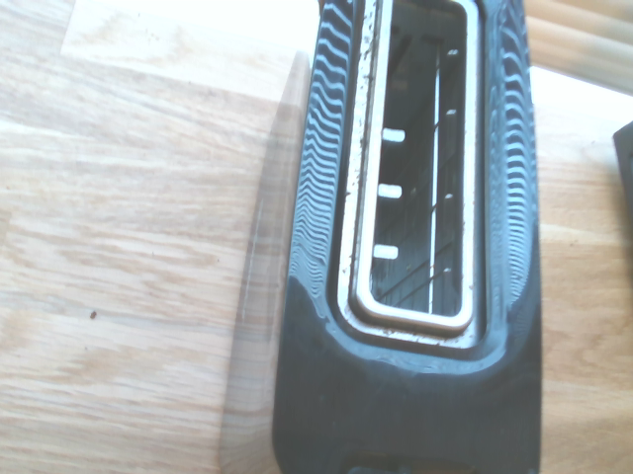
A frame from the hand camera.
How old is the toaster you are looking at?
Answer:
I can't tell from the photo.
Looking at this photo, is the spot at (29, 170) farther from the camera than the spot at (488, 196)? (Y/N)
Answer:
Y
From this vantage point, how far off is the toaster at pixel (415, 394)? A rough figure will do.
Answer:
Approx. 7 inches
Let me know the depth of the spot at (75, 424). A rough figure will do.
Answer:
Approx. 11 inches
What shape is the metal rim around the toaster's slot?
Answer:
A long rectangle with rounded corners.
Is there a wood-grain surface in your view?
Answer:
Yes, there is.
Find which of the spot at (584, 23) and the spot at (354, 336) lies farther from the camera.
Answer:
The spot at (584, 23)
